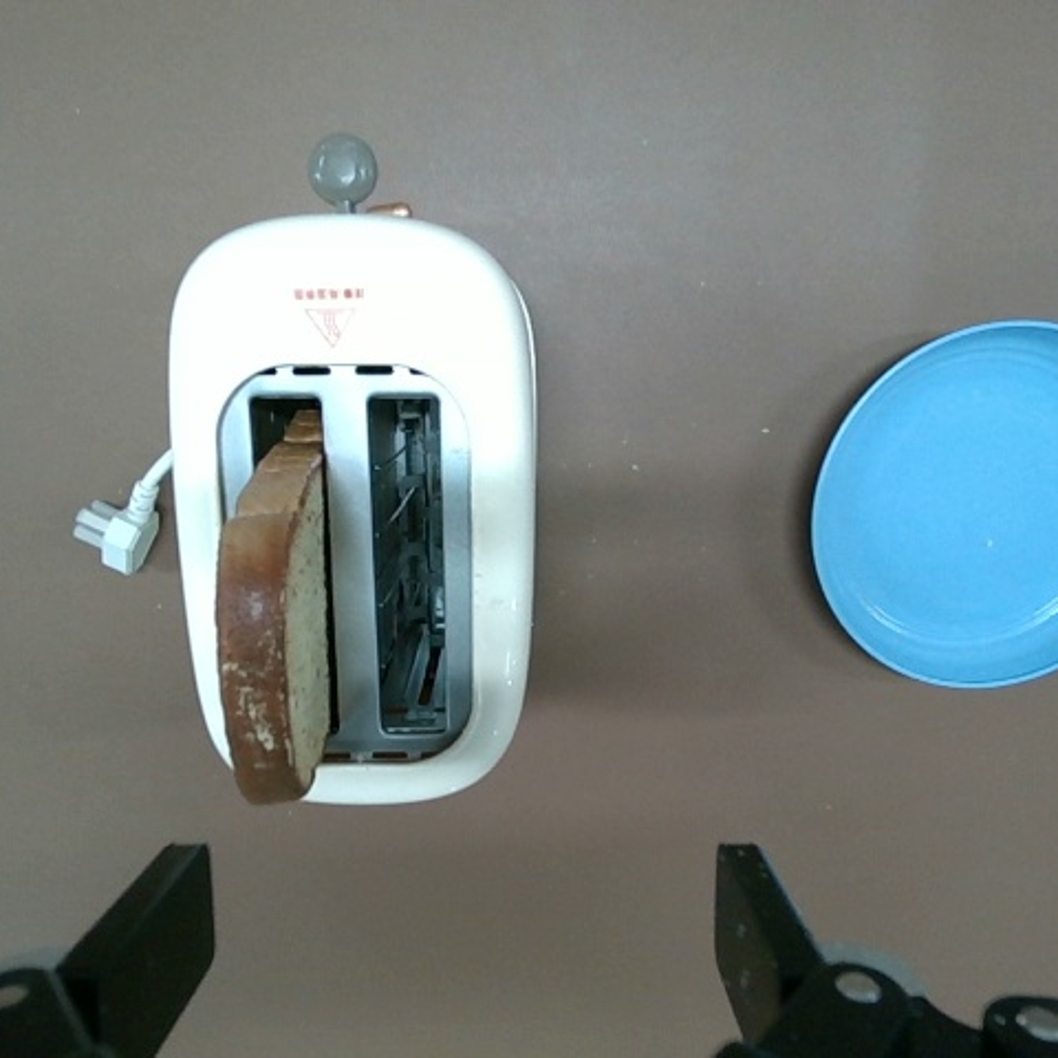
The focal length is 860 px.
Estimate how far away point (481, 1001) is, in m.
0.548
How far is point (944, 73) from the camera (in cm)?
42.3
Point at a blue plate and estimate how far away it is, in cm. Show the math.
Location: (1001, 501)
Endpoints: (997, 322), (997, 684)
Apparent size = 684 − 322 = 362 px
Physical size ≈ 19.9 cm
Depth = focal length × physical size / apparent size = 860 × 19.9 / 362 = 47.3 cm
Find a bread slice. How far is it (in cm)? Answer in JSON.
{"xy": [272, 594], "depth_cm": 24.1}
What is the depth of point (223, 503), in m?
0.307
